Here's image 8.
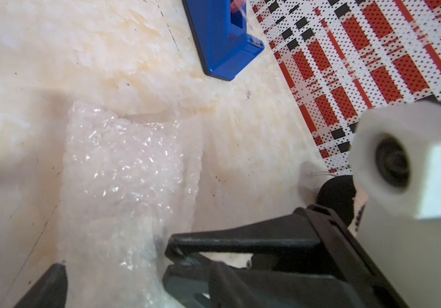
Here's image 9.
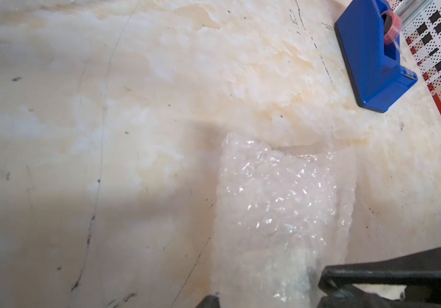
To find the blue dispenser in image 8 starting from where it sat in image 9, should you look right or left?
Left.
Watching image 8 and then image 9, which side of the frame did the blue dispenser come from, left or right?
Left.
